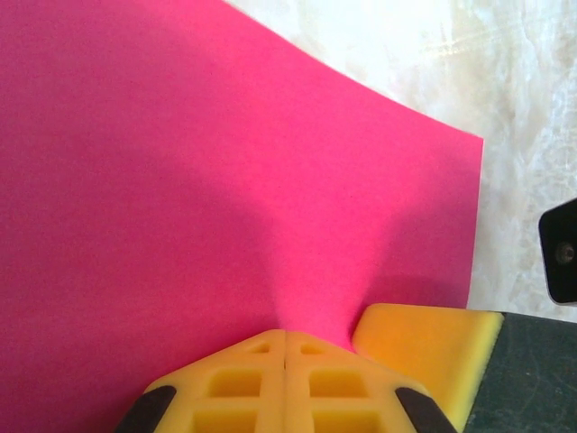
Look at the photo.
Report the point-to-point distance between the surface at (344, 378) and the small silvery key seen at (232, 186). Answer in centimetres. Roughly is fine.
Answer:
I don't see any small silvery key in this image.
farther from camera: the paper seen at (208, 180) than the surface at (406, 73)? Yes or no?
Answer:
no
